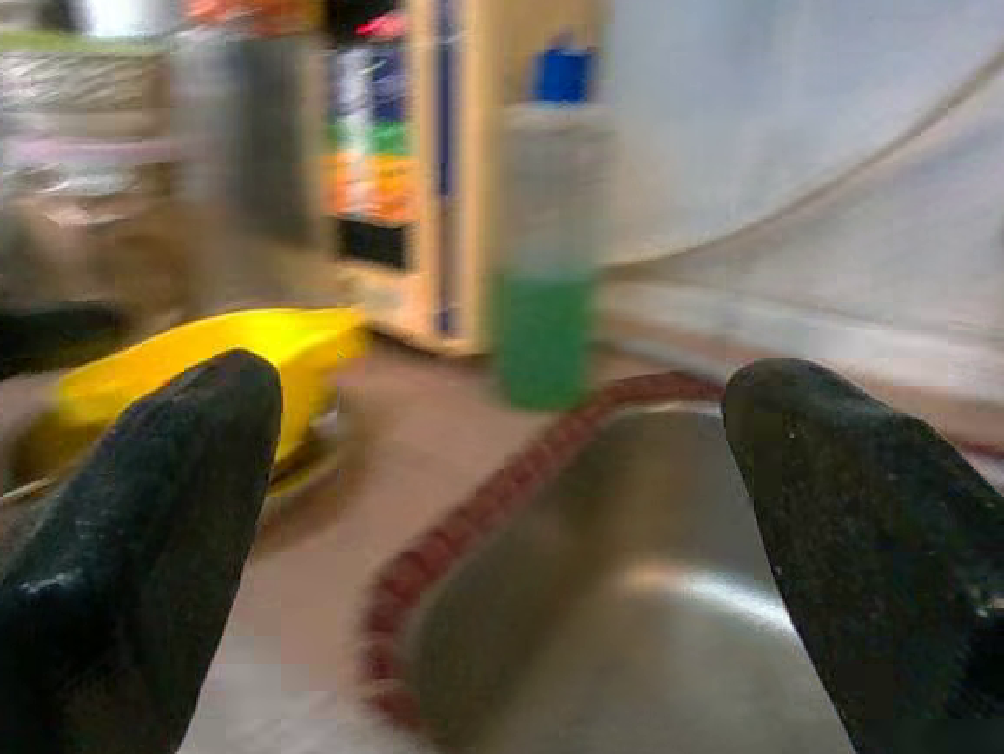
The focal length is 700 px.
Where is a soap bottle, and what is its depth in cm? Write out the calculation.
Pixel: (554, 132)
Endpoints: (539, 409), (560, 43)
Apparent size = sqrt((560 - 539)^2 + (409 - 43)^2) = 367 px
Real size ≈ 19.9 cm
Distance from the camera = focal length * real size / apparent size = 700 * 19.9 / 367 = 38.0 cm
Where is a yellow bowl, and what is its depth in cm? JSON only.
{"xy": [306, 344], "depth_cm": 31.7}
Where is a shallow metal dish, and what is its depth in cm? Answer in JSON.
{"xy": [612, 636], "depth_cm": 43.5}
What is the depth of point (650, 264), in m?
0.525
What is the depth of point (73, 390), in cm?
32.3
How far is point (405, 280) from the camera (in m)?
0.436
